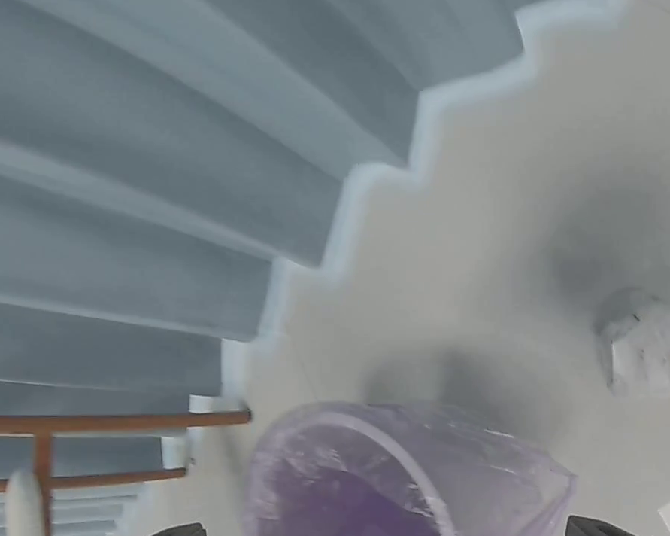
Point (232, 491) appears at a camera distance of 0.731 m.
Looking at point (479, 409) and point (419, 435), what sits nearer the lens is point (419, 435).
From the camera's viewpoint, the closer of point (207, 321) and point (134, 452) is point (207, 321).
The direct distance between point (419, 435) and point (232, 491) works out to 0.650 m.
